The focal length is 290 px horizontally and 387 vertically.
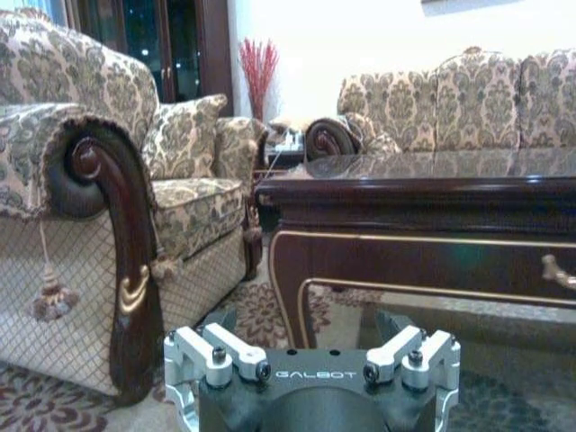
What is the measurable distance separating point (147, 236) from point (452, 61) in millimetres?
2272

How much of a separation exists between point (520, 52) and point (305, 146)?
5.874 ft

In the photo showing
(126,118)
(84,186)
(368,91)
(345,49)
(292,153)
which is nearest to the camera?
(84,186)

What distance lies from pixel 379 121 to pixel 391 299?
4.230ft

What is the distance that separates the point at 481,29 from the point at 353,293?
203.4 centimetres

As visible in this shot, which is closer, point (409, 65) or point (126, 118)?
point (126, 118)

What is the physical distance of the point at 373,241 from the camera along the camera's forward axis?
2.262 ft

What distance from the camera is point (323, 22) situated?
2.647m

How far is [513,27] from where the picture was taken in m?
2.218

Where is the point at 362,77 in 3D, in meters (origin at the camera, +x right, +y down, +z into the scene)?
(0.569, -0.847, 2.338)

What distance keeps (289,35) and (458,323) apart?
2.378 metres

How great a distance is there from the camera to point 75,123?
688 mm

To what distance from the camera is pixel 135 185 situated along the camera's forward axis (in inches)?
33.77

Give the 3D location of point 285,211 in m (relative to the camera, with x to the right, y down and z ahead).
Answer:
(-0.014, -0.015, 0.740)

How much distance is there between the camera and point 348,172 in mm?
787

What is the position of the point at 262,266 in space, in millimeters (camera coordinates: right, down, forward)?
(-173, 215, 1753)

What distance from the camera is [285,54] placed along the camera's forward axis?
2802 millimetres

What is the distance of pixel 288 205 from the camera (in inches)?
28.92

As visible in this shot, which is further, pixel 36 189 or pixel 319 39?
pixel 319 39

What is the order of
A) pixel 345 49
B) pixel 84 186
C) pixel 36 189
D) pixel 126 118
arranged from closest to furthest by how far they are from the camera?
pixel 36 189
pixel 84 186
pixel 126 118
pixel 345 49

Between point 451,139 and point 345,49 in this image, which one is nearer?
point 451,139

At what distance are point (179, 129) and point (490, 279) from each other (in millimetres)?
1368

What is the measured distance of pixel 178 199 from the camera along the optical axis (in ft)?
3.354
